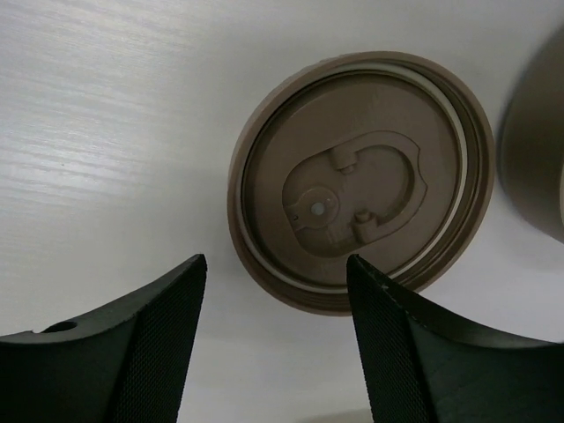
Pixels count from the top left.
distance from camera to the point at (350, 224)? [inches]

The point at (350, 224) appears at a camera distance of 6.4 inches.

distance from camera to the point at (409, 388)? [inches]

The point at (409, 388) appears at a camera distance of 3.1 inches.

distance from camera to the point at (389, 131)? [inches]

The point at (389, 131) appears at a camera distance of 5.7 inches.

